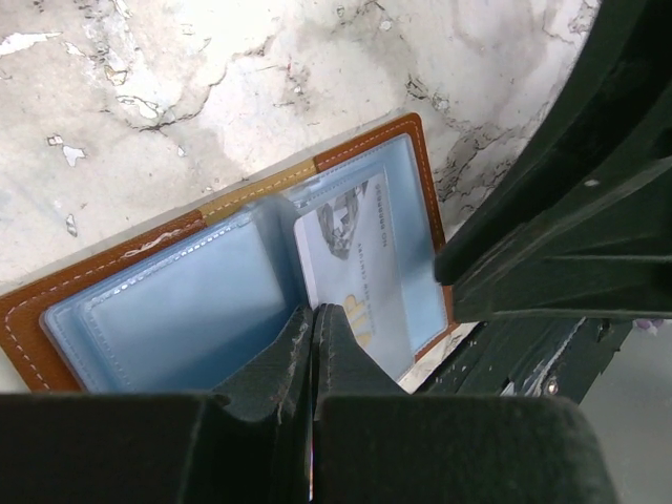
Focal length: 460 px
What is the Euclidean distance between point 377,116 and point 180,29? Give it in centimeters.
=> 8.0 centimeters
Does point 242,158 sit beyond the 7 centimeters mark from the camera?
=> yes
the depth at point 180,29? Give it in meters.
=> 0.132 meters
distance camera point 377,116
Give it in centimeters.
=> 18.1 centimeters
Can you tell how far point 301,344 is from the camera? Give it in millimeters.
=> 106 millimeters
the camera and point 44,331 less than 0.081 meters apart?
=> no
